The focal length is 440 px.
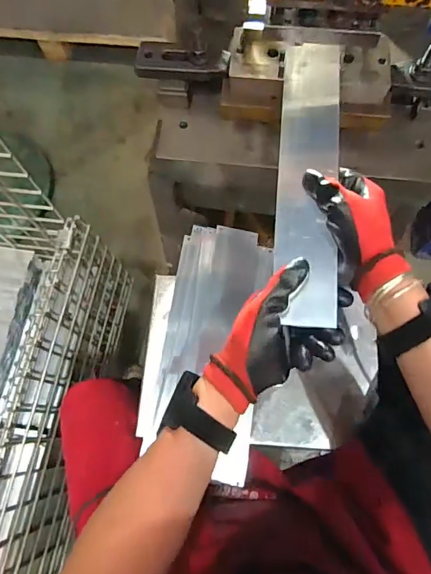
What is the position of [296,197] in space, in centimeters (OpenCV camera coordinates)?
(8.4, -9.4, 45.2)

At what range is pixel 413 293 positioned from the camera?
15.22 inches

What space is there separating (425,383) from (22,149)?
48.96 inches

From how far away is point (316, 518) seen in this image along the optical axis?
0.50 metres

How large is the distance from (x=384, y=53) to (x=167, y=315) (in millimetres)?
440

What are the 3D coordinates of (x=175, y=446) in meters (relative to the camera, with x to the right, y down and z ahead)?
(-0.034, 0.136, 0.386)

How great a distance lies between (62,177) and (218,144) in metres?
0.93

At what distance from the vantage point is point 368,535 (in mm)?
475

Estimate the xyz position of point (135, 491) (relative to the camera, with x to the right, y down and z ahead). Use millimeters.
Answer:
(-65, 166, 371)

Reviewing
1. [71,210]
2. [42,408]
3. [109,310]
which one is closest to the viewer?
[42,408]

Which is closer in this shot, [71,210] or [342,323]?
[342,323]

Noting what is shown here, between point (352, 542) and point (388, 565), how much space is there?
3.8cm

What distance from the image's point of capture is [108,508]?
365mm

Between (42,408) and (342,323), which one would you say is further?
(42,408)

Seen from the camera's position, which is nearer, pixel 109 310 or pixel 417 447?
pixel 417 447

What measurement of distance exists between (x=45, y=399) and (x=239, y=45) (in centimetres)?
64.8

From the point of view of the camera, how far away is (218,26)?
0.58 meters

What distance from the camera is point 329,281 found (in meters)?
0.42

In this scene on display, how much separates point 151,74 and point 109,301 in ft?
1.77

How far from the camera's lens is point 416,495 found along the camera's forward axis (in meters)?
0.51

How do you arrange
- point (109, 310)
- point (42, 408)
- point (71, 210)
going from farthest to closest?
1. point (71, 210)
2. point (109, 310)
3. point (42, 408)

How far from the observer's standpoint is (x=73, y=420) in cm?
67.2

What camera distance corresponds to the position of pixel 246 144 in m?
0.55
